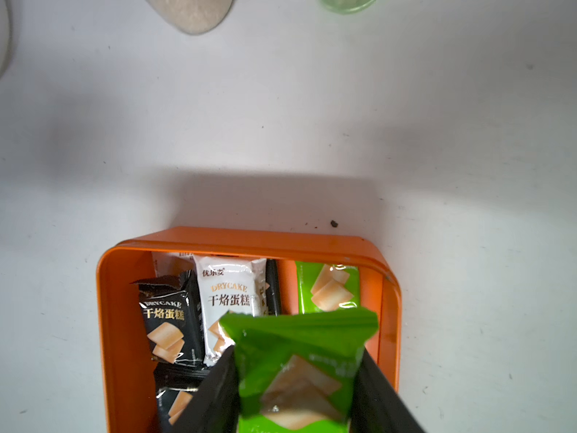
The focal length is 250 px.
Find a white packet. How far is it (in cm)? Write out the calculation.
Pixel: (227, 276)
Edges: (201, 310), (265, 309)
Size in pixels = sqrt((265 - 201)^2 + (310 - 309)^2) = 64 px
Real size: about 4.4 cm
Distance = focal length * real size / size in pixels = 250 * 4.4 / 64 = 17.2 cm
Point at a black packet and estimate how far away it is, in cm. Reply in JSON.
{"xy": [168, 294], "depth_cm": 17.0}
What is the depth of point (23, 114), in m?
0.21
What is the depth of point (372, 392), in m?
0.07
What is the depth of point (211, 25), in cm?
17.7
